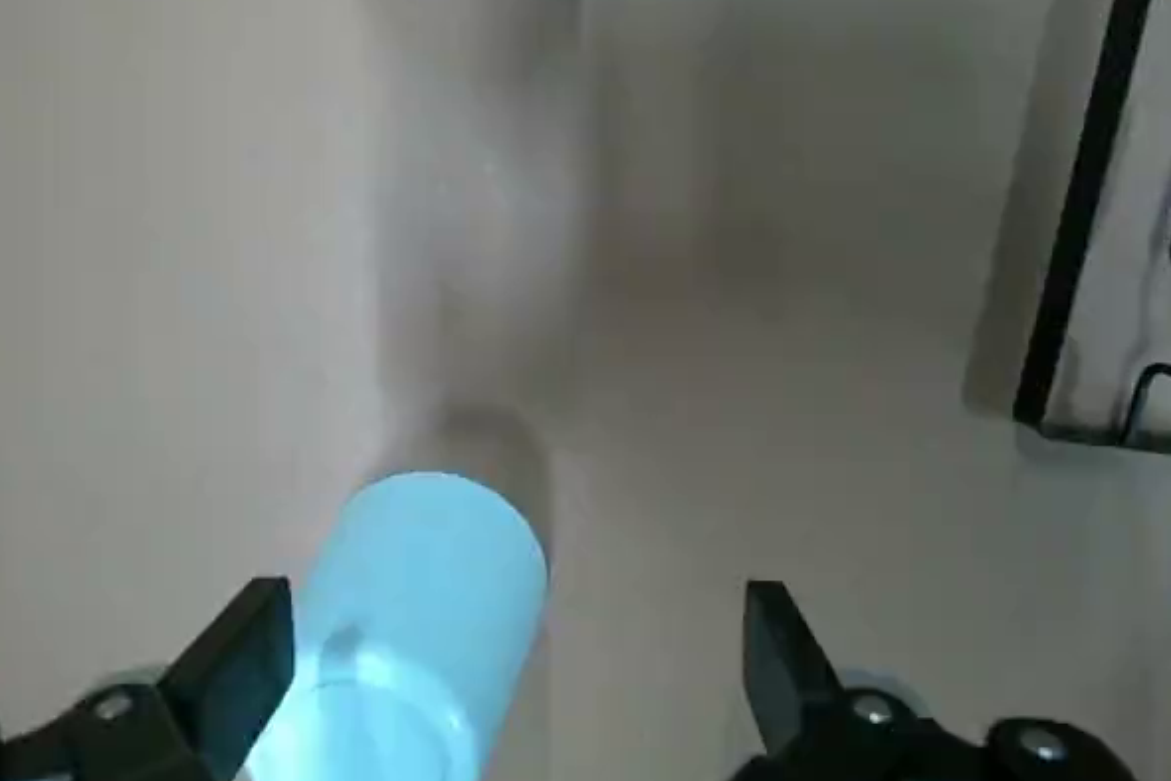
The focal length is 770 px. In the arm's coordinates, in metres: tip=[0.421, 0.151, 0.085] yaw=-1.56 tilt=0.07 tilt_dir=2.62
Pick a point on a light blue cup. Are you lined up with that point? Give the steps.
Light blue cup: at (423, 597)
Going straight down, the gripper lands at: (552, 455)
Offset right in the image ≈ -0.029 m
Offset up in the image ≈ -0.019 m
Image right, in the arm's axes = (cos(yaw), sin(yaw)) = (cos(-1.56), sin(-1.56)) = (0.011, -1.000)
Image up, in the arm's axes = (-sin(yaw), cos(yaw)) = (1.000, 0.011)
Move = offset right · image right + offset up · image up = -0.029 · (0.011, -1.000) + (-0.019) · (1.000, 0.011) = (-0.019, 0.029) m
Target = tip + move = (0.421, 0.151) + (-0.019, 0.029) = (0.402, 0.180) m
Length of the move = √((-0.019)² + 0.029²) = 0.035 m
Lined up (within 0.02 m)? 0.035 ≥ 0.02, so no
